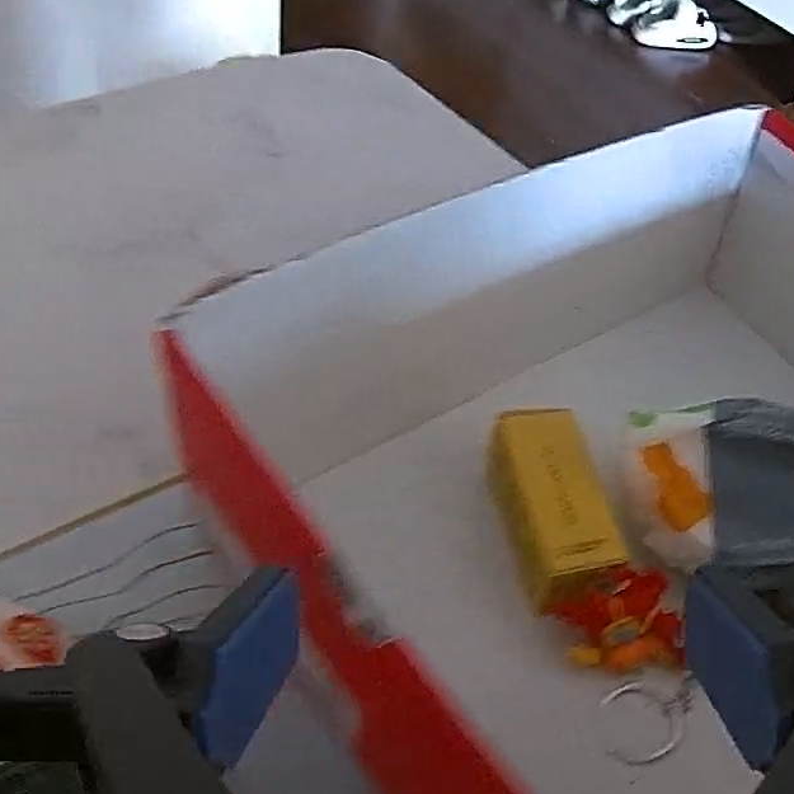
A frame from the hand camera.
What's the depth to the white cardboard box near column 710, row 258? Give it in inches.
It's roughly 18.3 in from the lens.
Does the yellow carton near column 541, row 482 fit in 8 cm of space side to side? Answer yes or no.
yes
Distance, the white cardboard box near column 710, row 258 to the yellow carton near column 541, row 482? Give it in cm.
Around 17.9 cm, point to point.
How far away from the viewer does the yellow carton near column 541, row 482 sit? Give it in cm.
It's 34.1 cm away.
